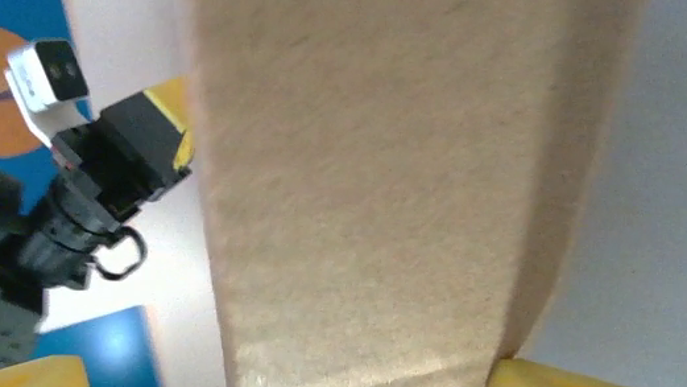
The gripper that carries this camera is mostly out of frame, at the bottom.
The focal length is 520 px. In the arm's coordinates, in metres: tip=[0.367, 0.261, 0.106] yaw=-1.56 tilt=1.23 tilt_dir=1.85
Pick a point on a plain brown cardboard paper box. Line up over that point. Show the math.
Plain brown cardboard paper box: pixel (404, 77)
Spot straight below the gripper: (684, 246)
Gap right in the image ≈ -0.007 m
Gap up in the image ≈ 0.053 m
Image right, in the arm's axes = (cos(yaw), sin(yaw)) = (cos(-1.56), sin(-1.56)) = (0.011, -1.000)
Image up, in the arm's axes = (-sin(yaw), cos(yaw)) = (1.000, 0.011)
Move = gap right × image right + gap up × image up = -0.007 × (0.011, -1.000) + 0.053 × (1.000, 0.011) = (0.053, 0.008) m
New position = tip + move = (0.367, 0.261) + (0.053, 0.008) = (0.420, 0.269) m
Distance to move = √(0.053² + 0.008²) = 0.054 m
Already lined up (within 0.02 m)? 0.054 ≥ 0.02, so no
